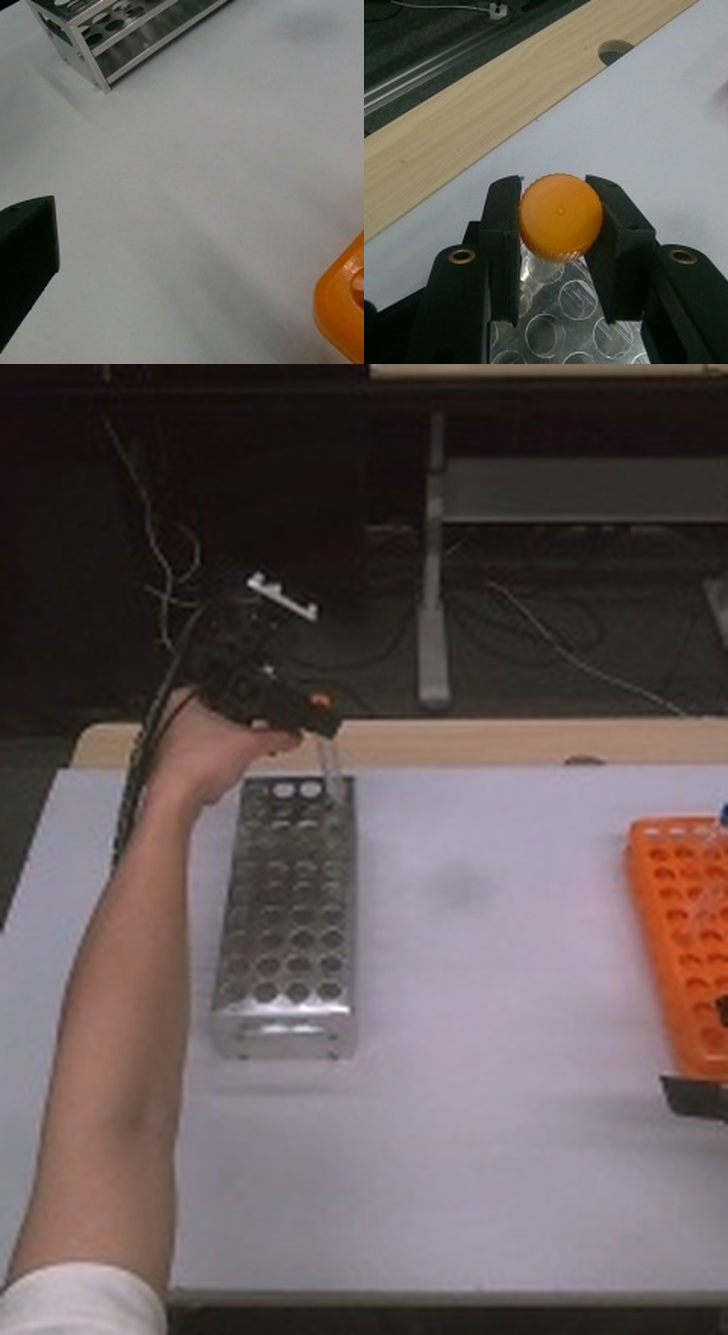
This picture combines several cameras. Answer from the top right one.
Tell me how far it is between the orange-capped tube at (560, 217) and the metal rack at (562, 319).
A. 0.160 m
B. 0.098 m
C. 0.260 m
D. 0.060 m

B

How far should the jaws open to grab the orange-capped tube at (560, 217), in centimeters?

2.1 cm

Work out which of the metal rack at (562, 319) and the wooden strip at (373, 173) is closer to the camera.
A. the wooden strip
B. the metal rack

B

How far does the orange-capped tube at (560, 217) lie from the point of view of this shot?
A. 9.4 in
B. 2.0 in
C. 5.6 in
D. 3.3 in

D

